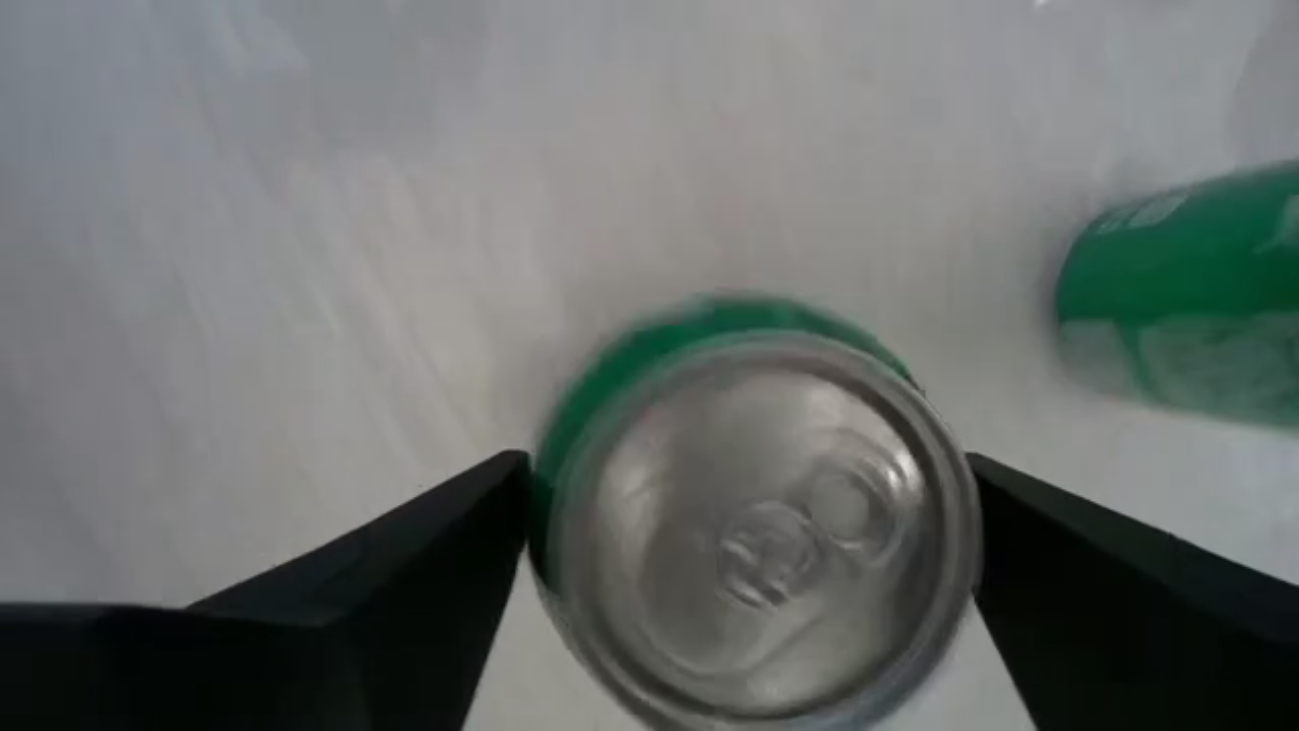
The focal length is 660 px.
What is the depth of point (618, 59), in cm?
19.8
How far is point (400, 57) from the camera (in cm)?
19.5
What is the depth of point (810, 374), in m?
0.086
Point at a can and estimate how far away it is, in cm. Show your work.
Pixel: (756, 510)
Edges: (534, 512), (977, 512)
Size in pixels = 977 − 534 = 443 px
Real size ≈ 5.9 cm
Depth = focal length × real size / size in pixels = 660 × 5.9 / 443 = 8.8 cm
